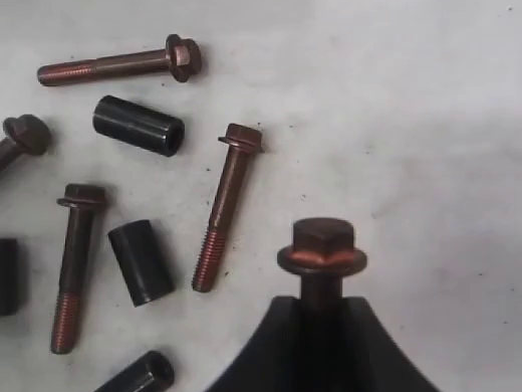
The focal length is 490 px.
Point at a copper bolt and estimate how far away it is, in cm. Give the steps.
Position in the image: (83, 199)
Opposite edges: (50, 347), (85, 185)
Apparent size = √((85 - 50)² + (347 - 185)²) = 166 px
Real size ≈ 7.1 cm
Distance from the camera = focal length · real size / apparent size = 490 · 7.1 / 166 = 21.0 cm
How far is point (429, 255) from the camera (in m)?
0.211
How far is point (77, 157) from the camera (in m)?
0.224
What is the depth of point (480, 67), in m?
0.215
